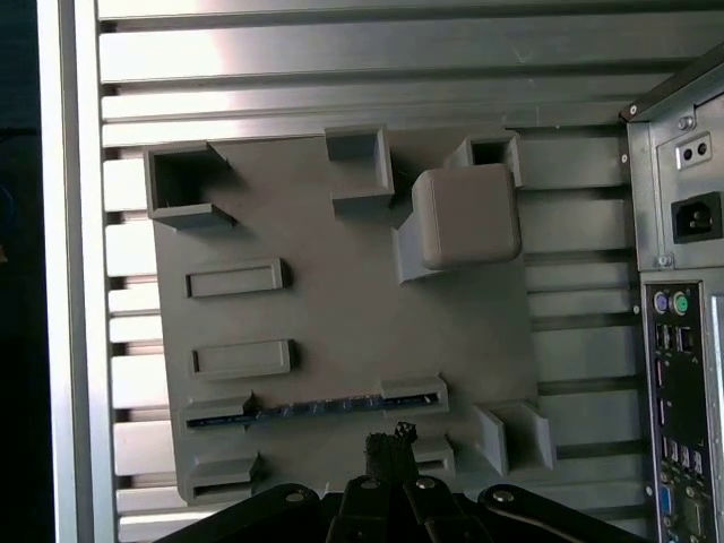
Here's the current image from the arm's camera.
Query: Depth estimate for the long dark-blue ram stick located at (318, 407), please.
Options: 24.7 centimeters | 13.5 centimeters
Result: 24.7 centimeters
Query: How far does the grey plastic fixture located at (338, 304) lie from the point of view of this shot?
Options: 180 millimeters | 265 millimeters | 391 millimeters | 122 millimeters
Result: 265 millimeters
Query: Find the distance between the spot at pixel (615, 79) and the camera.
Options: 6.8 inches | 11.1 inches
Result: 11.1 inches
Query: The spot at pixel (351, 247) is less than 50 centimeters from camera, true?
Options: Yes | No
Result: Yes
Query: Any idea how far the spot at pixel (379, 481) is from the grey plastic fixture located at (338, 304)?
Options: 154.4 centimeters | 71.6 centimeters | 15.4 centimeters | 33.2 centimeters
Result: 15.4 centimeters
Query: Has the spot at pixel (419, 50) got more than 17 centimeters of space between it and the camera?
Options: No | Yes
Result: Yes
